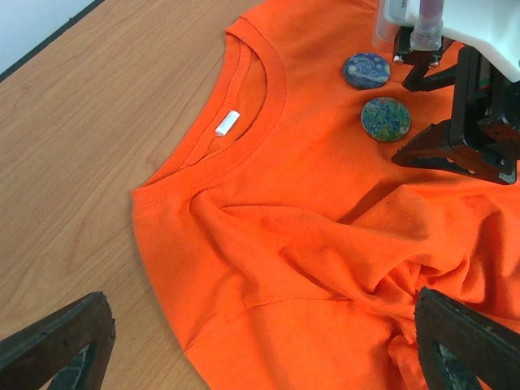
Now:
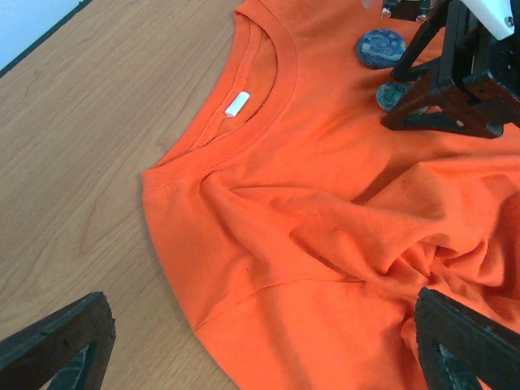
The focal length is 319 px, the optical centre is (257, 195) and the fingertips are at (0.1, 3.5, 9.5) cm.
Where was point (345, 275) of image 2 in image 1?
[334, 294]
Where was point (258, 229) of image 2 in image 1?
[248, 248]
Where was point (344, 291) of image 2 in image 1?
[332, 309]
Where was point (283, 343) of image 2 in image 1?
[273, 361]
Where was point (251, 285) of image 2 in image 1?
[241, 304]
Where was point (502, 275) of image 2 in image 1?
[483, 293]
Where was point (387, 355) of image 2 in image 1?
[374, 373]
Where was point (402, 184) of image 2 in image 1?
[387, 205]
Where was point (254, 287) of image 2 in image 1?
[244, 305]
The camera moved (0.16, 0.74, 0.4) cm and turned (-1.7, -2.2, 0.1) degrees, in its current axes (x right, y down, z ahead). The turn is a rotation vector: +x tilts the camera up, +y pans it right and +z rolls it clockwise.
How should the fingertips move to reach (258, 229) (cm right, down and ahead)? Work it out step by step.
Same point in image 1: (248, 248)
Lens distortion: small
Without the rotation = (248, 248) rotated by (1.7, 2.2, -0.1) degrees = (260, 238)
Shift in y = 238 - 229 = 9 px, too small to triangulate
Depth by eye ≈ 23.3 cm
Right of the camera = (x - centre x) × depth / focal length = (258 - 257) × 23.3 / 319 = 0.1 cm
Down from the camera = (y - centre y) × depth / focal length = (229 - 195) × 23.3 / 319 = 2.5 cm
From the fingertips = (right, down, depth) - fingertips = (0.1, 2.5, 23.3) - (0.1, 3.5, 9.5) = (0.0, -1.0, 13.8) cm
Between the fingers? no
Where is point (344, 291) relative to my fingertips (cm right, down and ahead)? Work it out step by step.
Same point in image 1: (332, 309)
Lens distortion: small
Without the rotation = (332, 309) rotated by (1.7, 2.2, -0.1) degrees = (344, 299)
Shift in y = 299 - 291 = 8 px, too small to triangulate
Depth by eye ≈ 21.4 cm
Right of the camera = (x - centre x) × depth / focal length = (344 - 257) × 21.4 / 319 = 5.8 cm
Down from the camera = (y - centre y) × depth / focal length = (291 - 195) × 21.4 / 319 = 6.4 cm
From the fingertips = (right, down, depth) - fingertips = (5.8, 6.4, 21.4) - (0.1, 3.5, 9.5) = (5.7, 2.9, 11.9) cm
Between the fingers? no
